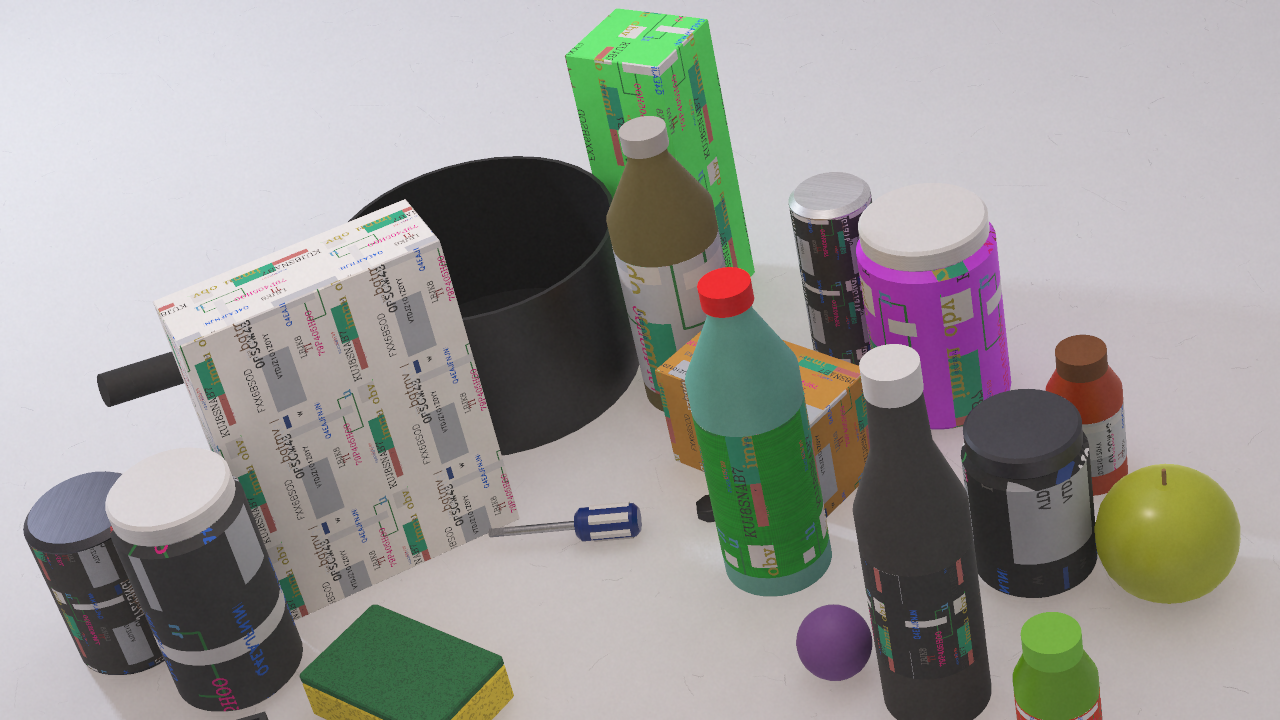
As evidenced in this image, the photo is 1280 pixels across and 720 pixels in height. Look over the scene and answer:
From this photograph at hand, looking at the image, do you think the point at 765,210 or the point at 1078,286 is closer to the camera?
the point at 1078,286

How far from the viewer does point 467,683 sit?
1214 millimetres

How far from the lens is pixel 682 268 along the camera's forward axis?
1.361 m

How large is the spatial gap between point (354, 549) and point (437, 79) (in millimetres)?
664

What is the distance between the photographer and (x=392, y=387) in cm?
128.4

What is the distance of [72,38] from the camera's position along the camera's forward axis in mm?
2095

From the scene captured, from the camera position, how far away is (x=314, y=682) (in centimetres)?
123.9

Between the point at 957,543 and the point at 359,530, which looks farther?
the point at 359,530

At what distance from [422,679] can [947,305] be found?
1.275 feet

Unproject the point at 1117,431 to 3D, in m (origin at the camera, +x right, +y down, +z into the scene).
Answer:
(0.284, 0.043, 1.271)

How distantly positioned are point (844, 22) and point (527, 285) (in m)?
0.428

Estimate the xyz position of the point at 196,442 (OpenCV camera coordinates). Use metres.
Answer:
(-0.313, 0.058, 1.510)

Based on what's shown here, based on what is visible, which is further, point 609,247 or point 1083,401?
point 609,247

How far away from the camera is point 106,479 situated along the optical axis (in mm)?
1305

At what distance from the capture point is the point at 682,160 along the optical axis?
4.709ft

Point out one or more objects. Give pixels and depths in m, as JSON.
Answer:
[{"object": "can", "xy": [832, 261], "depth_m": 1.371}, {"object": "bottle", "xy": [660, 246], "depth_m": 1.349}]

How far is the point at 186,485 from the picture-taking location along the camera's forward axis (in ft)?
3.998

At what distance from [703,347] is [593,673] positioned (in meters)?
0.208
